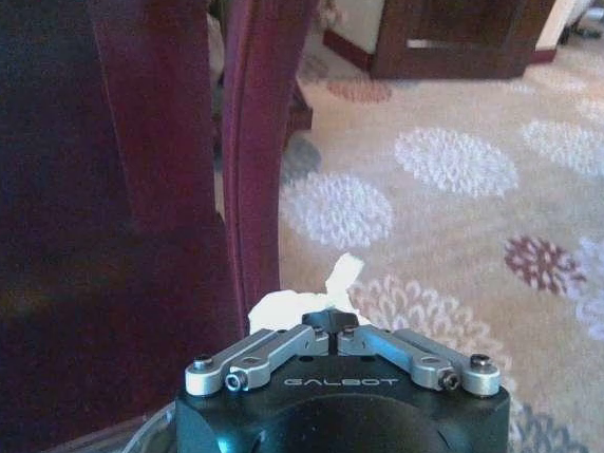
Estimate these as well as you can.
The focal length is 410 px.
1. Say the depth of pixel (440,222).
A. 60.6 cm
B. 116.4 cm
B
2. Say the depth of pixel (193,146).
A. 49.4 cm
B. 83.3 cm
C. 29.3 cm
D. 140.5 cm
B
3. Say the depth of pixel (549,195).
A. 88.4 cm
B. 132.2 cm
B
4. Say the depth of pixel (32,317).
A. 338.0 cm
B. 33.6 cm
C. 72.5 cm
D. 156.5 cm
C
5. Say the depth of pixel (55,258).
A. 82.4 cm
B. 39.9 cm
A
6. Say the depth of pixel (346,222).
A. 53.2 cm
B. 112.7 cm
B
